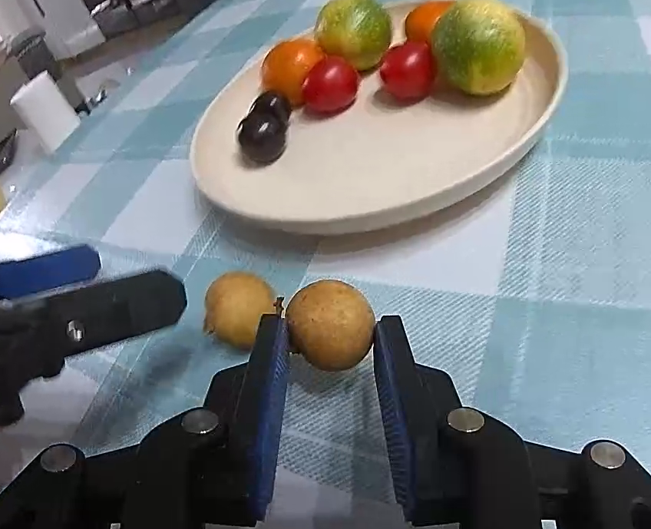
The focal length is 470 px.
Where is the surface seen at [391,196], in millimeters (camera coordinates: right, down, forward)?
(32, -33, 226)

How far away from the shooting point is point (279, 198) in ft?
0.836

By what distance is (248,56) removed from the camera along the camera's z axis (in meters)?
0.416

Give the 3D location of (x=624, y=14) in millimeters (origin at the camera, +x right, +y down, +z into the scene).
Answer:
(230, -184, 269)

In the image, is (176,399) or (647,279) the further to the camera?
(176,399)

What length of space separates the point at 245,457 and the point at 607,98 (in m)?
0.260

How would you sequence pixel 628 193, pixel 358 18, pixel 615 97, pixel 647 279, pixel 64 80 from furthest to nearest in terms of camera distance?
1. pixel 64 80
2. pixel 358 18
3. pixel 615 97
4. pixel 628 193
5. pixel 647 279

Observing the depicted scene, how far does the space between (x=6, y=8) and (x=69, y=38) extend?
68.3cm

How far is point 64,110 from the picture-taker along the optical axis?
2.333 ft

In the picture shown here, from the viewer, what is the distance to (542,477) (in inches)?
2.82

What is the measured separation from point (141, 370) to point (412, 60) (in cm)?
22.3

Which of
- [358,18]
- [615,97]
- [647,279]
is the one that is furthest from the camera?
[358,18]

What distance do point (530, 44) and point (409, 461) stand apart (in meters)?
0.260

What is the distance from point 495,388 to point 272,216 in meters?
0.121

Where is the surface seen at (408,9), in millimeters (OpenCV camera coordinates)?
(63, -191, 315)

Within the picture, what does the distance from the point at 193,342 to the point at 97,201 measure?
0.188 meters

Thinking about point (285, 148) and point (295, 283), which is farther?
point (285, 148)

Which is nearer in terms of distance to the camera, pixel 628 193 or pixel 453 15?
pixel 628 193

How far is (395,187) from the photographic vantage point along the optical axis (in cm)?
22.9

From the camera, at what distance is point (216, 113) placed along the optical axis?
29.9 centimetres

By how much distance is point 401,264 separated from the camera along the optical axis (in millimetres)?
205

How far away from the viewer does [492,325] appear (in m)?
0.171

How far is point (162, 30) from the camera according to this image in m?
2.927
